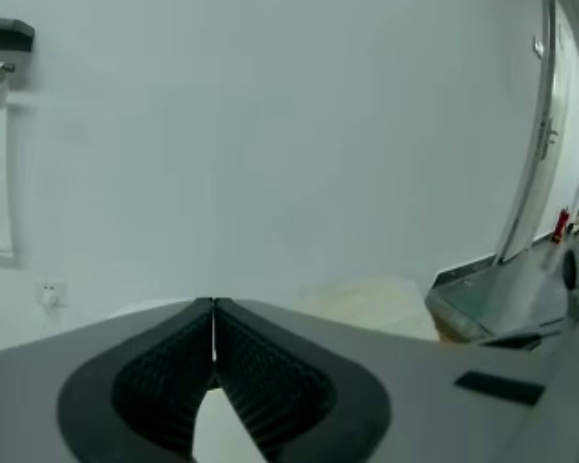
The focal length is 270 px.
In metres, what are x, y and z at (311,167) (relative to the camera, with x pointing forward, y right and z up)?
(0.731, 0.061, 0.166)

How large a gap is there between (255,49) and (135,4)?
0.277 meters

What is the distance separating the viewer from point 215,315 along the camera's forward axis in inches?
4.23

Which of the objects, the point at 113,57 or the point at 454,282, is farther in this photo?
the point at 454,282

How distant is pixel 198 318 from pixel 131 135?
1.709 ft

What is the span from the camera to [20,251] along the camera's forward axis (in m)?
0.449

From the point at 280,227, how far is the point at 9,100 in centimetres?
72.2

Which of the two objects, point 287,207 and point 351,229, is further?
point 351,229

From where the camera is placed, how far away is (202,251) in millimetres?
681

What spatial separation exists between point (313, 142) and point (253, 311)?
0.651m

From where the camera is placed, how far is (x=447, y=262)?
1.428 meters

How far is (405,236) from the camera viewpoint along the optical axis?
3.628ft

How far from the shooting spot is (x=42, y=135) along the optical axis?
1.234 ft

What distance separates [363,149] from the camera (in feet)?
2.626

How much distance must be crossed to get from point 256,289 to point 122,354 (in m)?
0.782

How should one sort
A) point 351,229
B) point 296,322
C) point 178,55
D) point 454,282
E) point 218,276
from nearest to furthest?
point 296,322 < point 178,55 < point 218,276 < point 351,229 < point 454,282

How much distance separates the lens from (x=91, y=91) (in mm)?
391

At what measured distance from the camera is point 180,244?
0.642 m

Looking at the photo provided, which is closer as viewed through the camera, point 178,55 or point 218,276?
point 178,55

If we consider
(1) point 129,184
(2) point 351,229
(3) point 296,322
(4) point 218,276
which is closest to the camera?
(3) point 296,322

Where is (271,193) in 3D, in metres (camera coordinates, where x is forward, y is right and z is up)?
(0.703, -0.044, 0.097)

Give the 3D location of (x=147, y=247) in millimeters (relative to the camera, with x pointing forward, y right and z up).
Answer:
(604, -333, -50)

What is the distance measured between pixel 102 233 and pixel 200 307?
576 mm
